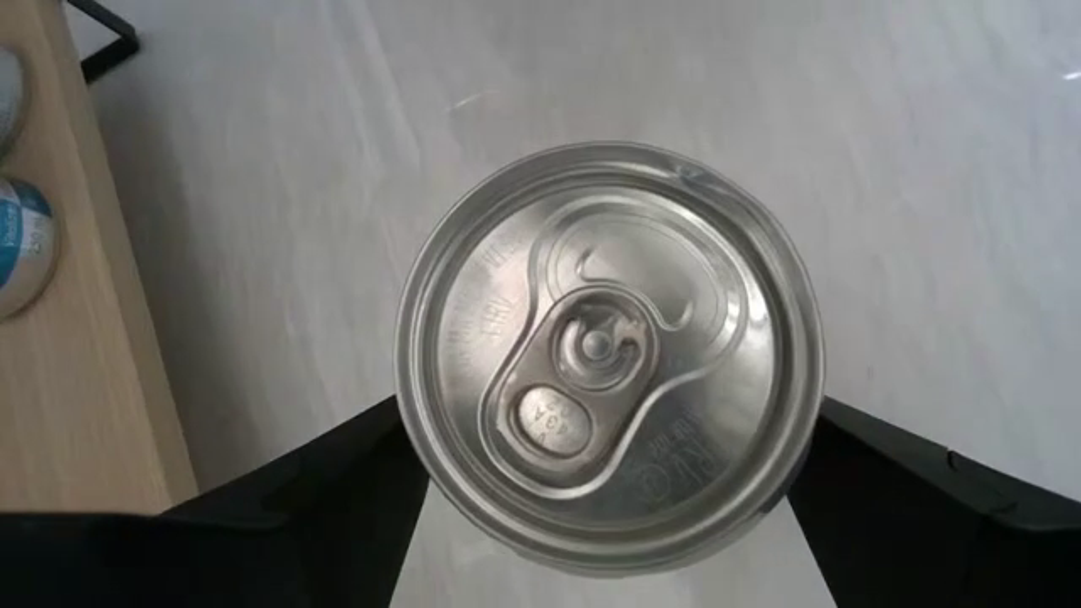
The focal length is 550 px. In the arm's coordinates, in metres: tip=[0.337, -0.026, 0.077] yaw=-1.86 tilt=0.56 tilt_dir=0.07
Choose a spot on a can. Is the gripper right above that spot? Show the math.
Can: at (610, 362)
Spot straight below the gripper: (595, 404)
Gap right in the image ~ 0.006 m
Gap up in the image ~ 0.006 m
Image right, in the arm's axes = (cos(yaw), sin(yaw)) = (cos(-1.86), sin(-1.86)) = (-0.285, -0.958)
Image up, in the arm's axes = (-sin(yaw), cos(yaw)) = (0.958, -0.285)
Move = gap right * image right + gap up * image up = 0.006 * (-0.285, -0.958) + 0.006 * (0.958, -0.285) = (0.004, -0.007) m
Goal = tip + move = (0.337, -0.026) + (0.004, -0.007) = (0.341, -0.033) m
Distance to move = sqrt(0.004**2 + (-0.007)**2) = 0.008 m
Lined up (within 0.02 m)? 0.008 < 0.02, so yes
